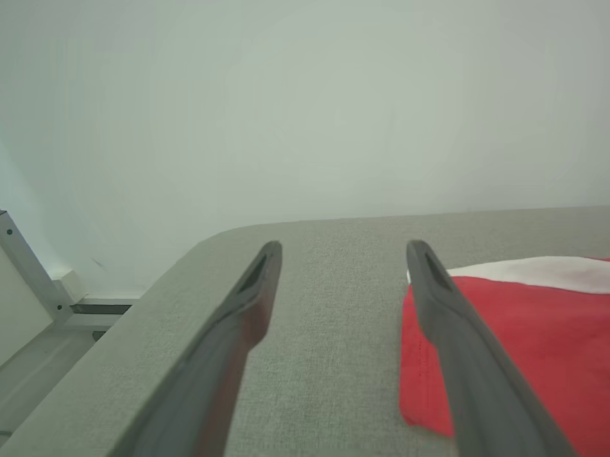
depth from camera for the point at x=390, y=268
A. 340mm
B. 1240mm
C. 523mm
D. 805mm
A.
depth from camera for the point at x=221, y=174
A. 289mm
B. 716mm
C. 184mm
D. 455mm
B.
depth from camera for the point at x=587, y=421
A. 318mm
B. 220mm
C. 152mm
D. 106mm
C.
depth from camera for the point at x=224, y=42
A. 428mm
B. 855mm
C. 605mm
C.
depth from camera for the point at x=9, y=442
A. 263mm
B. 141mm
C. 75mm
A.
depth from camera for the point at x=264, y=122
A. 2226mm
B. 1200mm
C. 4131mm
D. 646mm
D.
